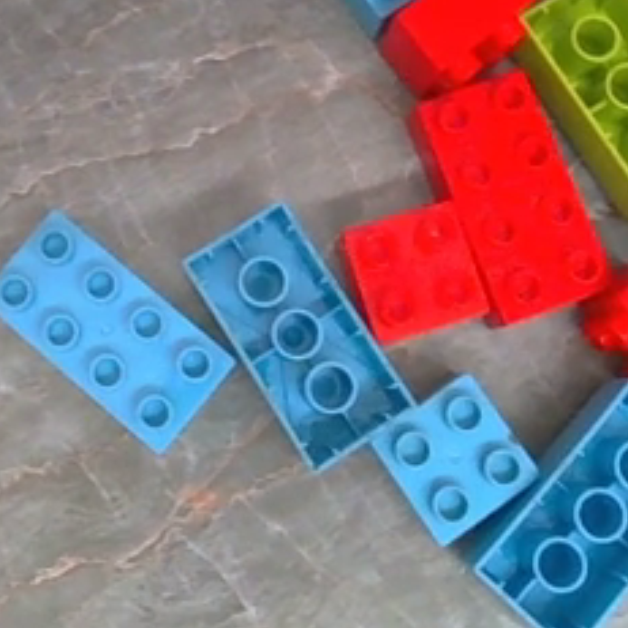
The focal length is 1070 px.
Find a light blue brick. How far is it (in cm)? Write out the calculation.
Pixel: (292, 324)
Edge pixels: (233, 231), (364, 438)
Apparent size = √((364 − 233)² + (438 − 231)²) = 245 px
True size ≈ 6.4 cm
Depth = focal length × true size ÷ apparent size = 1070 × 6.4 ÷ 245 = 28.0 cm
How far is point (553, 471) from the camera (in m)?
0.27
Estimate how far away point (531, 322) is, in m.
0.30
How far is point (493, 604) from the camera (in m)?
0.28
